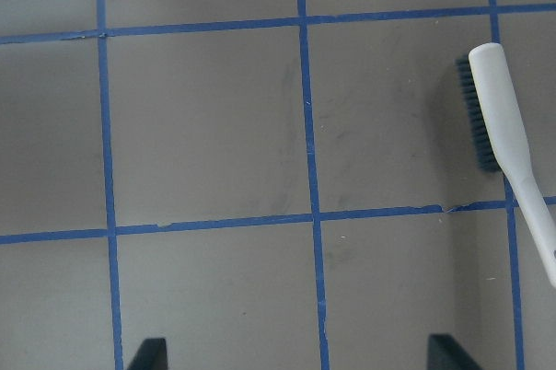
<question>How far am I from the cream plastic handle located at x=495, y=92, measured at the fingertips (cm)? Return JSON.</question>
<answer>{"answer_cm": 42.4}</answer>
